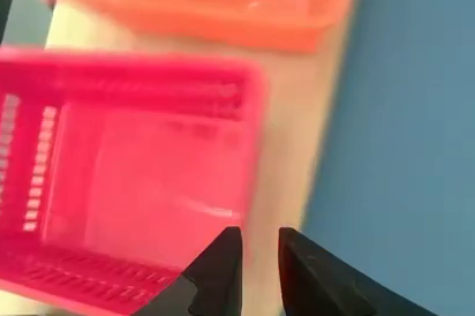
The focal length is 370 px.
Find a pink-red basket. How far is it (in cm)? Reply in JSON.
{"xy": [103, 180], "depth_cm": 22.9}
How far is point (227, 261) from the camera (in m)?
0.08
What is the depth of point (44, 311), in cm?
23.1
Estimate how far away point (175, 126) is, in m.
0.22
